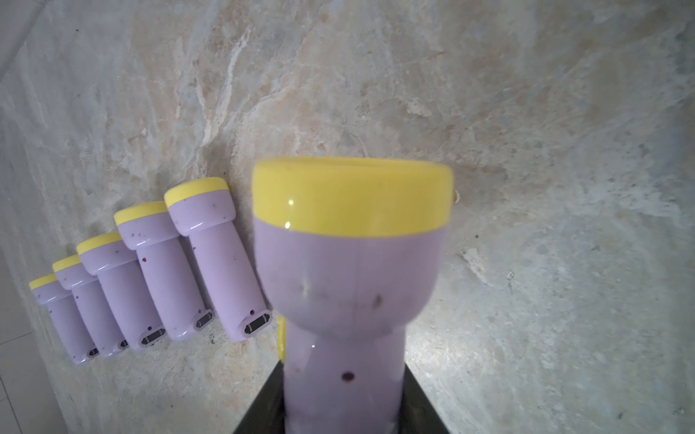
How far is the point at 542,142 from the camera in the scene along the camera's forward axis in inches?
5.04

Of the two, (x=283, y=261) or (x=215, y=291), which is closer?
(x=283, y=261)

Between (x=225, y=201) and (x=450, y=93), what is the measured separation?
173 mm

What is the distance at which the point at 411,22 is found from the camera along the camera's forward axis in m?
0.144

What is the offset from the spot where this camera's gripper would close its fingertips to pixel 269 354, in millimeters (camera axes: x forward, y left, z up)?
(142, 66, -62)

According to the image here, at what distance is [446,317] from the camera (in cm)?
16.2

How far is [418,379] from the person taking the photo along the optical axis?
177 millimetres

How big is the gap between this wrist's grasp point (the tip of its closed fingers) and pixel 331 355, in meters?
0.041

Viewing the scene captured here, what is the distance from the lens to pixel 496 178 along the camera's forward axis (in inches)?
5.46

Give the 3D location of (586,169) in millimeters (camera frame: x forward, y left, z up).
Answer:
(123, -126, 29)

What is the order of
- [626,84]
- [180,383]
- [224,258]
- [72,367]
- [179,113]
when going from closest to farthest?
[626,84] < [224,258] < [179,113] < [180,383] < [72,367]

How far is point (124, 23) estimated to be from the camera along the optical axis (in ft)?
0.806

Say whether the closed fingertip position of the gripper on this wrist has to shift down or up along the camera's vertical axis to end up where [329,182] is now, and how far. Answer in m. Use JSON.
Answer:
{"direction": "up", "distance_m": 0.060}

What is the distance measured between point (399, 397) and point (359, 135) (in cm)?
14.3

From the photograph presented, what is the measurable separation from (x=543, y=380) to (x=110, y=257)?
387 mm

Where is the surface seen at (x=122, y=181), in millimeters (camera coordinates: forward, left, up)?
(291, 257, 56)

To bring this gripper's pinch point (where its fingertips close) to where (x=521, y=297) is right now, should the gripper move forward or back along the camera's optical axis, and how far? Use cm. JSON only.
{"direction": "forward", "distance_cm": 4.8}

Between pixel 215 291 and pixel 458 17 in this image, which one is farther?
pixel 215 291

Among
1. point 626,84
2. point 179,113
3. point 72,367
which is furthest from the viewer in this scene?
point 72,367

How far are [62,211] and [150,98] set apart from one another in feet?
0.883

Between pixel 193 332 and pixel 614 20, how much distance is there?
0.344 meters

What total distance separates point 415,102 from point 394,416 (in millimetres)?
150

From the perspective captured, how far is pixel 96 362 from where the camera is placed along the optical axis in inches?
15.75

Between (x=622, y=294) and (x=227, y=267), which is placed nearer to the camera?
(x=622, y=294)

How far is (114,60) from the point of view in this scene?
262mm

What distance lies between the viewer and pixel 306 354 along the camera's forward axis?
0.205ft

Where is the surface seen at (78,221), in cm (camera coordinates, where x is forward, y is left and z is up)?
(35.0, 37.2, 1.2)
